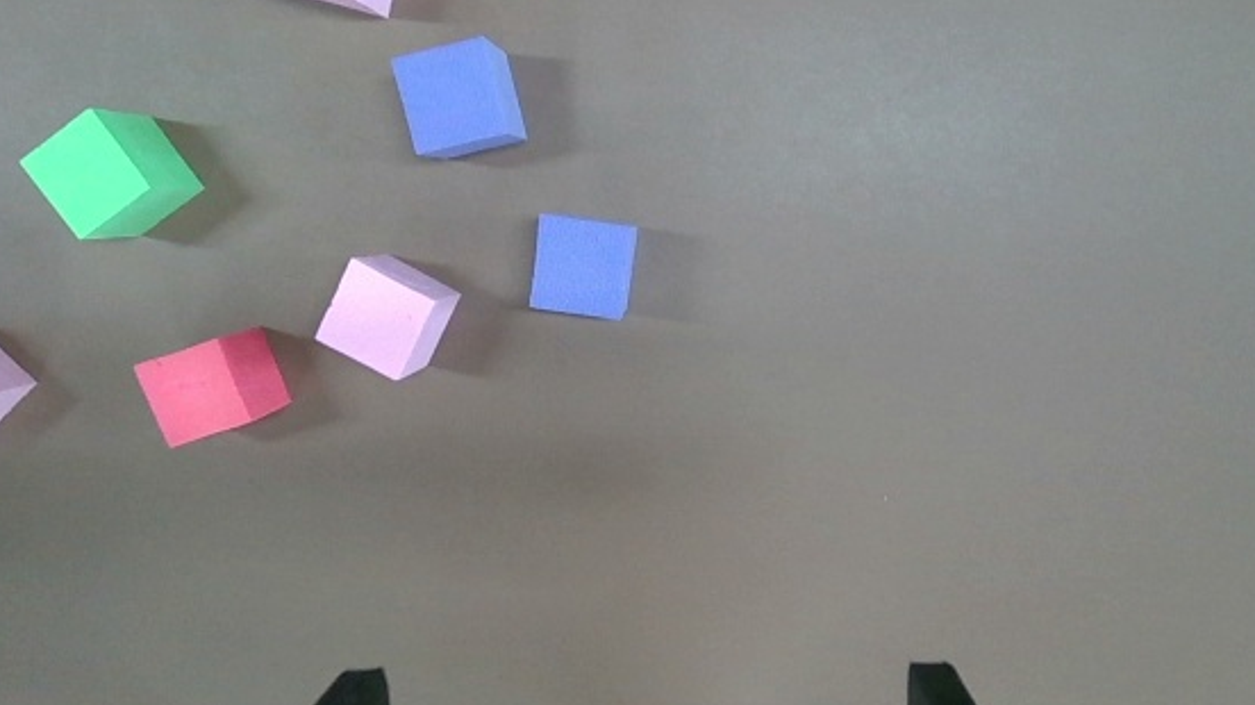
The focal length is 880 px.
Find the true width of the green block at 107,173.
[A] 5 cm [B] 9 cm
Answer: [B] 9 cm
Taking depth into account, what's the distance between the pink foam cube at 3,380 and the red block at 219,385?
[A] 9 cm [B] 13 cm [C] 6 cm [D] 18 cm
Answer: [D] 18 cm
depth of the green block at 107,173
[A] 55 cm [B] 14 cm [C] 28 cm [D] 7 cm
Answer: [A] 55 cm
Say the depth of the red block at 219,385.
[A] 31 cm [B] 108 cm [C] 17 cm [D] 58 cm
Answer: [D] 58 cm
